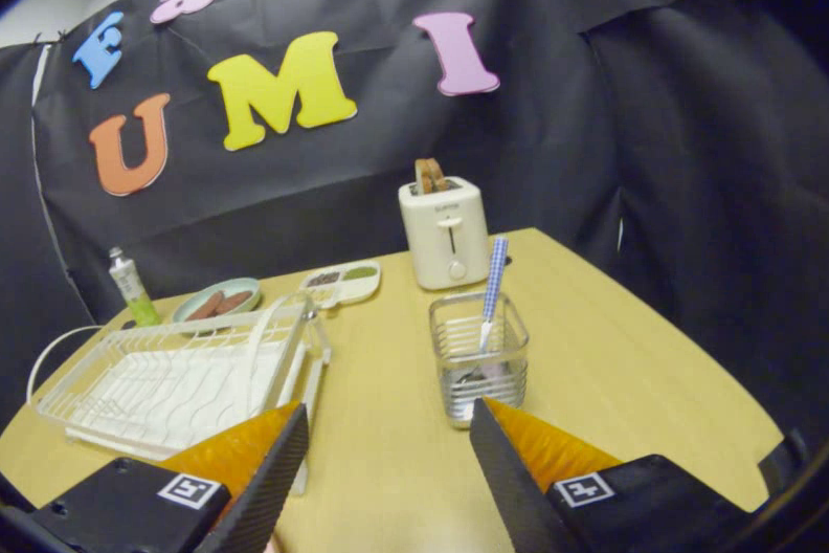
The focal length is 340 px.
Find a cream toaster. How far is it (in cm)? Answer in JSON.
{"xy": [441, 213], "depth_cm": 48.2}
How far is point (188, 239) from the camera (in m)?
0.793
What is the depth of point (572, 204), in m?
0.809
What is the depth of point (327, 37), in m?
0.631
